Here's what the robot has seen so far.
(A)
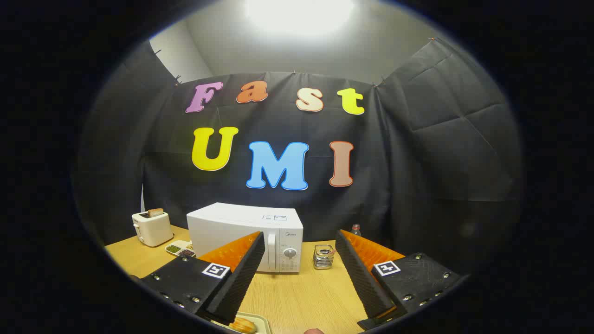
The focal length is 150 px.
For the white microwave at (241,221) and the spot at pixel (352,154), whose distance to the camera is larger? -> The spot at pixel (352,154).
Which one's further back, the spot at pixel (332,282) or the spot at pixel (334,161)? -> The spot at pixel (334,161).
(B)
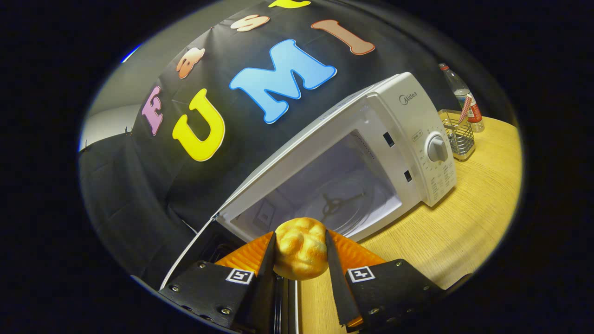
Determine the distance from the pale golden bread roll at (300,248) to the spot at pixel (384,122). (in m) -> About 0.178 metres.
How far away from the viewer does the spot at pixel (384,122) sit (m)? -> About 0.153 metres.
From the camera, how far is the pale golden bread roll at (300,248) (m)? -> About 0.114 metres.
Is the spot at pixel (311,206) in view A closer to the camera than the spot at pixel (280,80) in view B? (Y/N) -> N.
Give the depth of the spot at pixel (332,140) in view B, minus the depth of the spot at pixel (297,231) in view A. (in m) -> -0.253 metres.
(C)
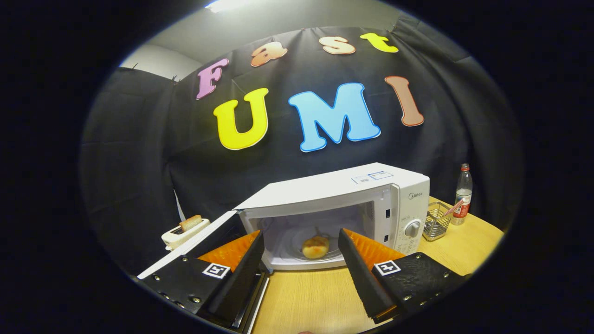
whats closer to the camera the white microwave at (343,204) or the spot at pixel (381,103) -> The white microwave at (343,204).
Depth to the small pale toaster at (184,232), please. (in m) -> About 0.332 metres.
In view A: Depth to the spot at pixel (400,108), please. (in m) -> About 0.683 metres.
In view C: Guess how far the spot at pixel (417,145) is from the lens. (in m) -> About 0.522 metres.
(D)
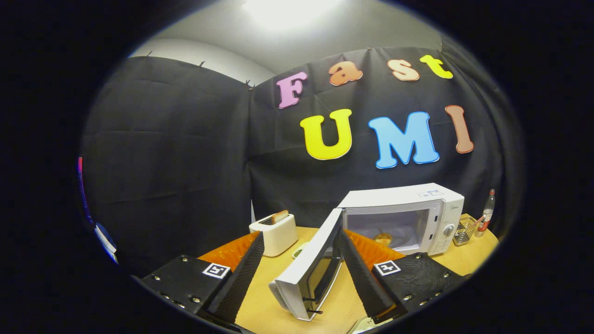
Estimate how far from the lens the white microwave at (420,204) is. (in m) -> About 0.313 metres.
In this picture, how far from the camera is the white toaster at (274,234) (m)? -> About 0.515 metres.
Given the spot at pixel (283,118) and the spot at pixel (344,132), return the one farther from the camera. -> The spot at pixel (283,118).
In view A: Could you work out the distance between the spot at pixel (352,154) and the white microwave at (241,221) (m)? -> About 0.726 metres.
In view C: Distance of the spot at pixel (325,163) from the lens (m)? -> About 0.623 metres.
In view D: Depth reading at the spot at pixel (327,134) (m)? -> About 0.823 metres.
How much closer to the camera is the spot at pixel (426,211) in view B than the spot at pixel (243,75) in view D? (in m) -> 1.302 metres.
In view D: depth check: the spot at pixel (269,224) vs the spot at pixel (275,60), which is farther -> The spot at pixel (275,60).
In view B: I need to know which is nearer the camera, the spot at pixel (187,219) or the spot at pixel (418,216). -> The spot at pixel (418,216).
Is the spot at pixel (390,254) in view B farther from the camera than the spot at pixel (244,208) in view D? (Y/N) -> N.
